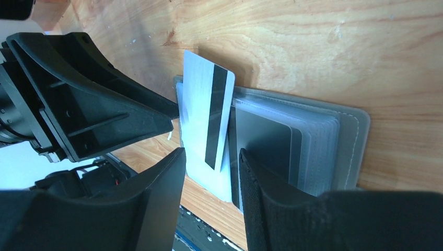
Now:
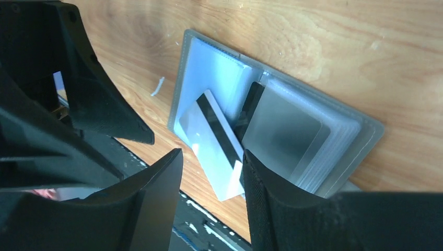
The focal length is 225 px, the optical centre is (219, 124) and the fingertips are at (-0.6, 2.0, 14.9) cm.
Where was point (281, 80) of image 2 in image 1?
[253, 96]
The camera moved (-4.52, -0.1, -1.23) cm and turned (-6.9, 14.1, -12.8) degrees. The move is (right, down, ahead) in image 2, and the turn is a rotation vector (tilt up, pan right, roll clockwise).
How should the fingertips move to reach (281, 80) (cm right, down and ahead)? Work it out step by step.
In image 1: (253, 96)
Lens distortion: small
Without the rotation = (253, 96) rotated by (6.9, -14.1, 12.8) degrees = (206, 71)
Parallax in x = 206 − 281 = -75 px
Pixels from centre = 206 − 219 = -13 px
Depth = (focal length × move right − pixels from centre × move ahead) / parallax = (225 × (-4.52) − (-13) × (-1.23)) / (-75) = (-1017 − 15.99) / (-75) = -1032.99 / (-75) = 13.8 cm
Right of the camera = (x − centre x) × depth / focal length = (281 − 219) × 13.8 / 225 = 3.8 cm
Down from the camera = (y − centre y) × depth / focal length = (80 − 124) × 13.8 / 225 = -2.7 cm
Offset = (right, down, depth) − fingertips = (3.8, -2.7, 13.8) − (-0.6, 2.0, 14.9) = (4.4, -4.7, -1.1) cm
Is that point where the fingertips would close? no
